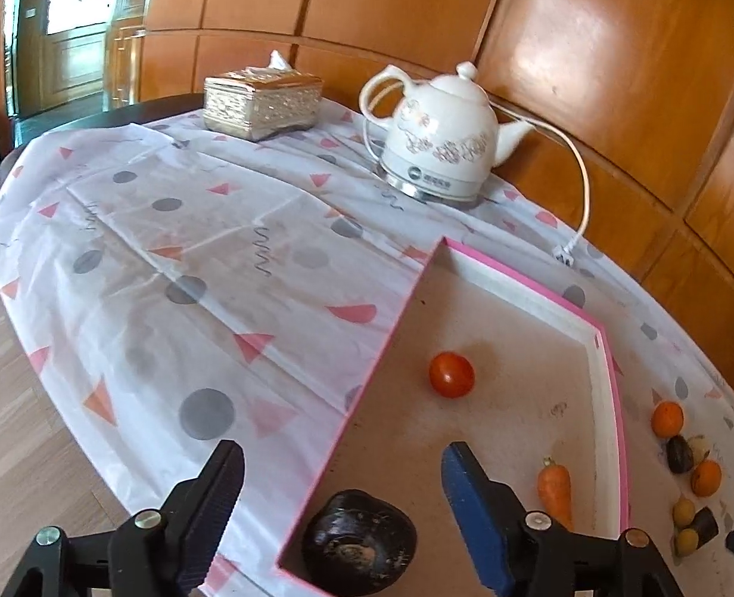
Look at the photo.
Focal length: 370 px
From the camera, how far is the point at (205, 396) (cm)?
about 18.5 centimeters
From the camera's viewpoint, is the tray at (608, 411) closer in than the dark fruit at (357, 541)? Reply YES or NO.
NO
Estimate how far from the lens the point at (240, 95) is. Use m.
about 0.457 meters
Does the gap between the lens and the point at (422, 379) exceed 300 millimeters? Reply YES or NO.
NO
